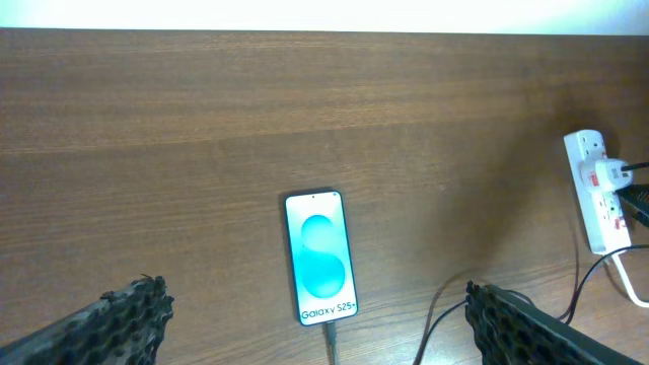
> gripper aperture needed for the phone at (x=320, y=254)? In cm, please. Tell me briefly.
The phone at (x=320, y=254): about 7.6 cm.
> Give an estimate of the overall length of the phone at (x=320, y=254). In cm, please. Tell me briefly.
around 15.8 cm
